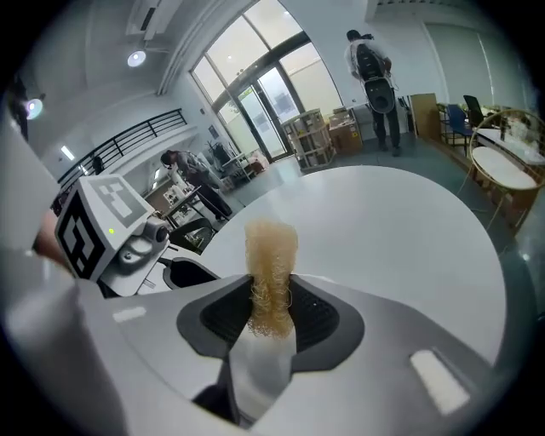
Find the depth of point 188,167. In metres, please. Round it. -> ~1.8 meters
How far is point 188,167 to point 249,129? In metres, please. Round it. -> ~3.0 meters
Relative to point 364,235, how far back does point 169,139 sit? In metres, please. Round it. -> ~3.5 meters
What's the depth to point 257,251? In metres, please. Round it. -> ~0.1 meters
